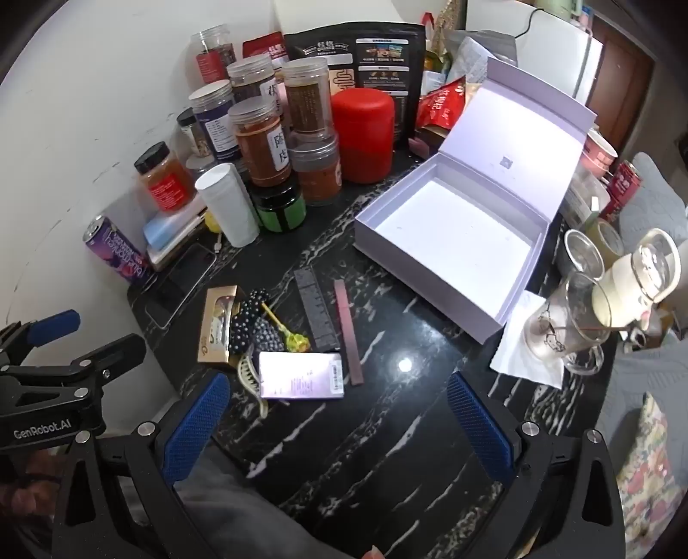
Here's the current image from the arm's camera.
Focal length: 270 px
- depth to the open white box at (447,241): 36 cm
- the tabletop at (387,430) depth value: 26 cm
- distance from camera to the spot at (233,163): 32 cm
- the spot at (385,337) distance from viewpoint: 31 cm
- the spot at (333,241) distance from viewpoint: 38 cm
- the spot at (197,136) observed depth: 31 cm
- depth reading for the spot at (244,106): 24 cm
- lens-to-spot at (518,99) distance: 30 cm
